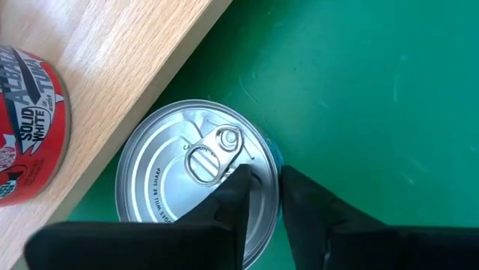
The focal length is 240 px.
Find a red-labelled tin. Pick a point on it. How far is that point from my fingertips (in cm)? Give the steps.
Where the fingertips would meet: at (264, 179), depth ≈ 11.0 cm
Red-labelled tin: at (27, 119), depth ≈ 10.1 cm
Ahead = object depth − fingertip depth = 10.1 − 11.0 = -0.9 cm
Right of the fingertips ≈ -10.1 cm
Down from the fingertips ≈ -2.6 cm
Distance = √(ahead² + right² + down²) = √((-0.9)² + (-10.1)² + (-2.6)²) = 10.5 cm
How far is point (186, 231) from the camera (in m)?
0.04
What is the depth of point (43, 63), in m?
0.12
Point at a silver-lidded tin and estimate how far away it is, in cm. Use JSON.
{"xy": [187, 180], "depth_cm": 11.1}
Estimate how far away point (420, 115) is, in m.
0.12
